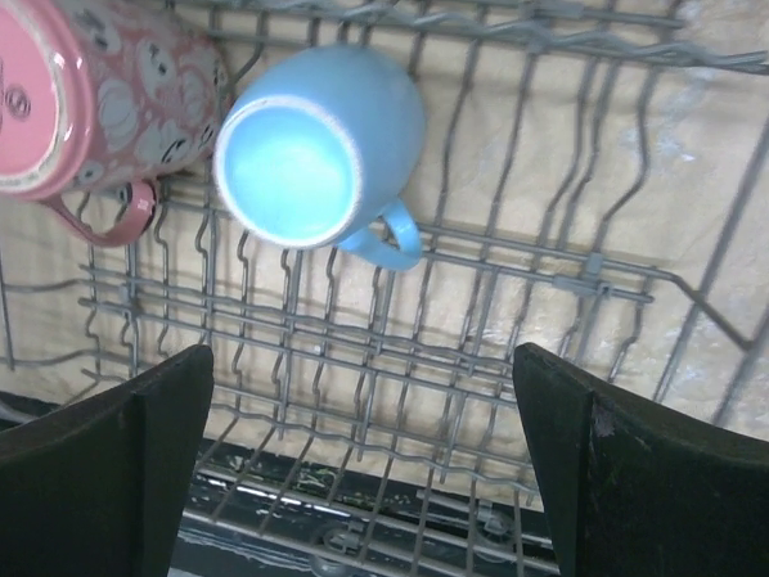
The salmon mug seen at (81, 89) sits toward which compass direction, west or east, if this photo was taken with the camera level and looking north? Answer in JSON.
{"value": "west"}
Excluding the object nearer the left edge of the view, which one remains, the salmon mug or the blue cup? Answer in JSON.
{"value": "the blue cup"}
